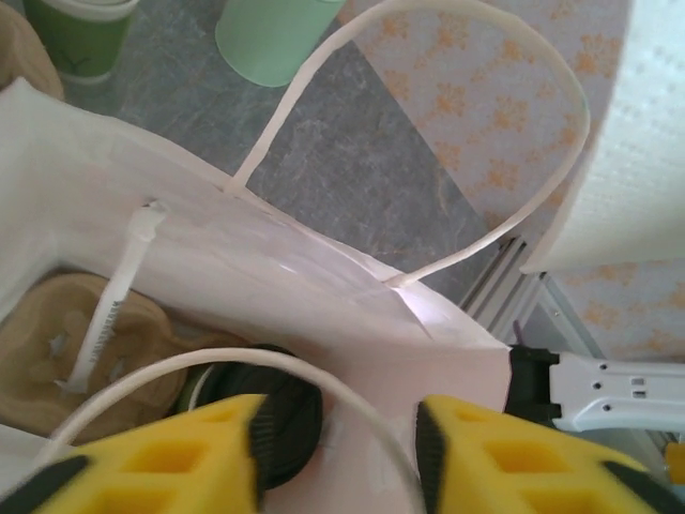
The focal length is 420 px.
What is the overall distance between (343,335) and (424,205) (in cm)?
38.0

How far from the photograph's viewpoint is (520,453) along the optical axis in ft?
0.230

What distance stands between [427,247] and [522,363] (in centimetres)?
21.4

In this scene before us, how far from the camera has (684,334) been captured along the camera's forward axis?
60.7cm

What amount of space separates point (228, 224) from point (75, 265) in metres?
0.183

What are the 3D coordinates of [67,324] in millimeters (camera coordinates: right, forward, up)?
(-202, 313, -50)

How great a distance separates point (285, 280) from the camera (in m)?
0.214

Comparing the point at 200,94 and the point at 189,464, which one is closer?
the point at 189,464

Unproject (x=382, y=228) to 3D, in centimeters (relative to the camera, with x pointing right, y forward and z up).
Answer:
(5.8, 53.8, 3.7)

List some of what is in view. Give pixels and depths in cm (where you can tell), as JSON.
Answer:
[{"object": "takeout coffee", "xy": [280, 416]}, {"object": "pale green cup", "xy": [273, 36], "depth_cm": 43.6}, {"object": "brown moulded cardboard cup carrier", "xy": [64, 343], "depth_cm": 31.5}]

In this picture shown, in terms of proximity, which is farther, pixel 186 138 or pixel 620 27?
pixel 620 27

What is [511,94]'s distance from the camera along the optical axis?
0.580 metres

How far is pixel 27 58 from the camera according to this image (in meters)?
0.269

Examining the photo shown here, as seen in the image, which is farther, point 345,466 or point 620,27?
point 620,27

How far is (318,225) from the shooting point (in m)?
0.486

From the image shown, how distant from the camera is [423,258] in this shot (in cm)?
56.0

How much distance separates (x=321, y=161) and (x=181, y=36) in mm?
206

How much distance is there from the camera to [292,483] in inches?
11.14
